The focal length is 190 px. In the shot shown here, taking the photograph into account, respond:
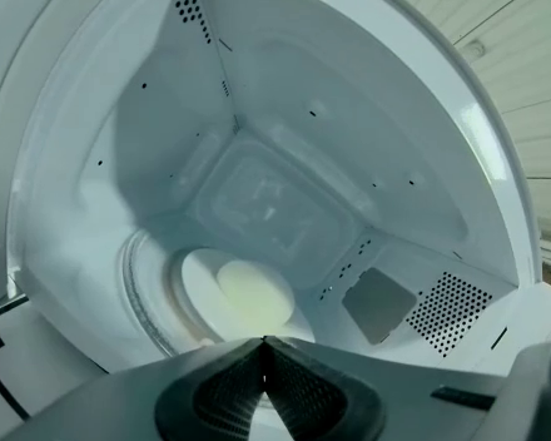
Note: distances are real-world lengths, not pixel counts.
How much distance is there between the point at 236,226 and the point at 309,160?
0.502 feet

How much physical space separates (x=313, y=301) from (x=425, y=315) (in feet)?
0.646

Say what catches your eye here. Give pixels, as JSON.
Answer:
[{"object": "turntable ring", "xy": [139, 303]}, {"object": "dish", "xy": [234, 291]}]

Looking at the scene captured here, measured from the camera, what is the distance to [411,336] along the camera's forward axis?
0.138m

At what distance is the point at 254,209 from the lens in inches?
12.11

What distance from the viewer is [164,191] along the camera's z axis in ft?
0.746

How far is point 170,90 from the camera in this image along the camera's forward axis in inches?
4.67

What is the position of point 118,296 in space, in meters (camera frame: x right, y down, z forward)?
(-0.094, 0.043, 0.086)

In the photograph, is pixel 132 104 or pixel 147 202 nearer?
pixel 132 104

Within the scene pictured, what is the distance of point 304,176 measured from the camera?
0.304 metres

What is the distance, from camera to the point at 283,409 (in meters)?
0.069

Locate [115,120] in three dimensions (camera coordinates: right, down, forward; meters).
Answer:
(-0.097, -0.066, 0.091)

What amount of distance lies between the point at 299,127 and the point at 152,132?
14.6cm

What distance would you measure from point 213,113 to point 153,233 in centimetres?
14.9

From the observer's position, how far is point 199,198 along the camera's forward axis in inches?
11.66

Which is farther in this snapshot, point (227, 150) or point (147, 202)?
point (227, 150)

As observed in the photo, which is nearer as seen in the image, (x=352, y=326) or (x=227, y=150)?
(x=352, y=326)

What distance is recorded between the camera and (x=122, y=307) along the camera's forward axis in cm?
8.2
